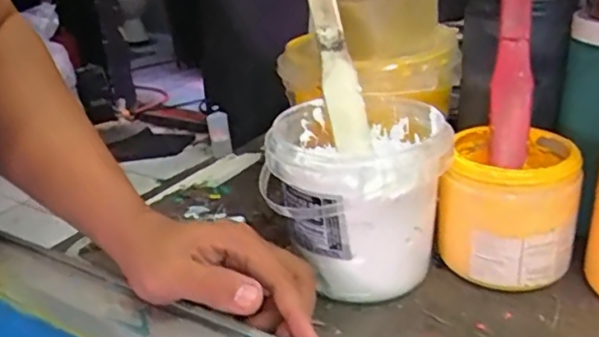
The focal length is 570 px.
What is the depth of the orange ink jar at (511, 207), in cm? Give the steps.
Endpoints: (531, 127), (530, 289)
Physical span ≈ 11.6 cm
Apparent span = sqrt((531 - 530)^2 + (289 - 127)^2) = 162 px
Depth = focal length * physical span / apparent span = 570 * 11.6 / 162 = 40.8 cm
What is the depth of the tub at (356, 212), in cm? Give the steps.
Endpoints: (365, 96), (365, 303)
Physical span ≈ 15.1 cm
Apparent span = 303 - 96 = 207 px
Depth = focal length * physical span / apparent span = 570 * 15.1 / 207 = 41.6 cm
